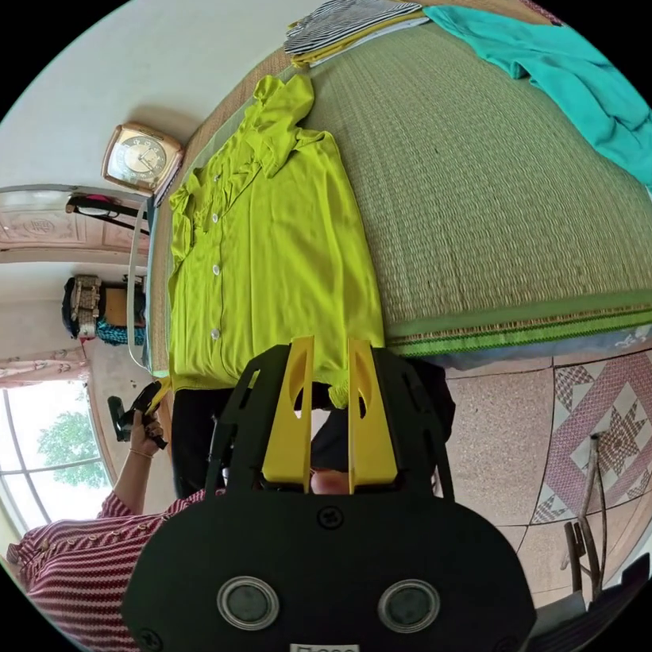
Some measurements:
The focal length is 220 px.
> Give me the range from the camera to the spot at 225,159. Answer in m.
The camera sees the spot at 225,159 at a depth of 0.441 m.
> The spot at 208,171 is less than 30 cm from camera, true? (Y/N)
N
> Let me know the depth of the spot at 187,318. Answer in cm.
Along the camera's viewing axis, the spot at 187,318 is 50.9 cm out.
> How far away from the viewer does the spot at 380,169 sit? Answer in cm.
From the lens, the spot at 380,169 is about 21.9 cm away.
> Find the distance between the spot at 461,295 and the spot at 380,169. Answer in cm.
distance from the spot at 461,295 to the spot at 380,169 is roughly 17.2 cm
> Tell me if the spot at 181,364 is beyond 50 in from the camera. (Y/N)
N
